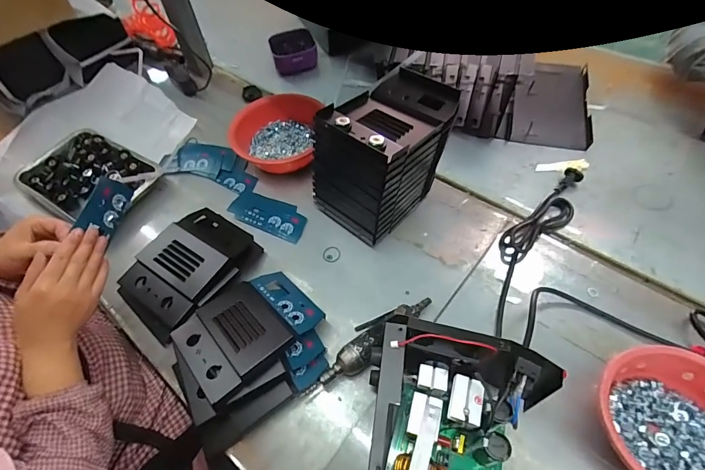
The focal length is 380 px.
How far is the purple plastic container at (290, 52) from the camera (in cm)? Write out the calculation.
Endpoints: (272, 58), (316, 45)
Physical size ≈ 12.7 cm
Size in the image = √((316 − 272)² + (58 − 45)²) = 46 px
Depth = focal length × physical size ÷ size in the image = 380 × 12.7 ÷ 46 = 104.9 cm
